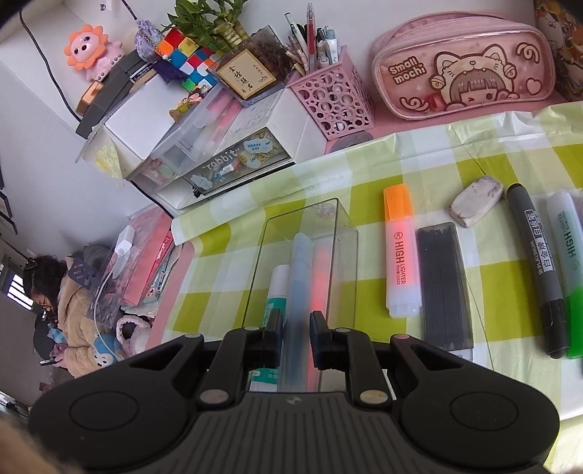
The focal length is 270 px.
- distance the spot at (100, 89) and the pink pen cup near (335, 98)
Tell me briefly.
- 29.4 cm or so.
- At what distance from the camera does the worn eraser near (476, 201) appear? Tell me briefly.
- Somewhere near 16.9 cm.
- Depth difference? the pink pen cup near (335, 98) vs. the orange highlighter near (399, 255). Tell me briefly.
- Just about 10.2 cm.
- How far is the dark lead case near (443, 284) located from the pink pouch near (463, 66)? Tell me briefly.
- Straight line: 21.6 cm.
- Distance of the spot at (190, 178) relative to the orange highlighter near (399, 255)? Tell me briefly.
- approx 26.5 cm
